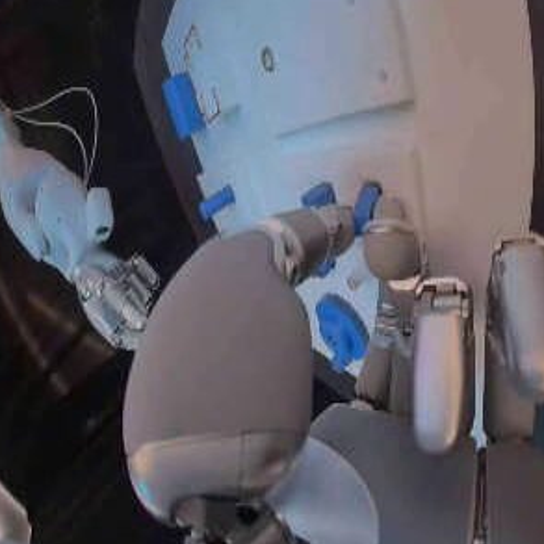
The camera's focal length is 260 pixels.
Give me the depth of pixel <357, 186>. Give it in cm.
Approximately 13.4 cm

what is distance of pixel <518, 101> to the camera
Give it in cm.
Approximately 5.2 cm

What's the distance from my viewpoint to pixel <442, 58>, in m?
Approximately 0.069 m

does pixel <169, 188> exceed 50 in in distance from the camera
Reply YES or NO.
NO

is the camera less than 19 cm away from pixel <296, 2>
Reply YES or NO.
YES

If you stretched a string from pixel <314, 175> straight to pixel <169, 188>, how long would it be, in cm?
Approximately 64.3 cm

